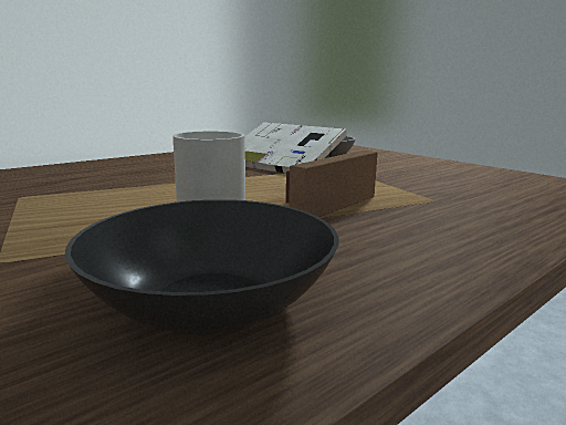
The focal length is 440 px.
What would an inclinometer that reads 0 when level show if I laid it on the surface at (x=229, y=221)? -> 58 deg
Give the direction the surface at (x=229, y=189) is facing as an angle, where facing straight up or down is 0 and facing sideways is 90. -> 90 deg
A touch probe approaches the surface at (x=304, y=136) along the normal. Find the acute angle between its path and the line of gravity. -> 21 deg
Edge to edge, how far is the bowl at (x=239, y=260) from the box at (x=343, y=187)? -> 4 inches
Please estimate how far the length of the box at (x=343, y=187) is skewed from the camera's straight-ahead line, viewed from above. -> 41 deg
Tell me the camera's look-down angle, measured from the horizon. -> 17 deg
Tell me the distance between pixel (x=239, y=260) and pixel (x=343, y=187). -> 8 inches
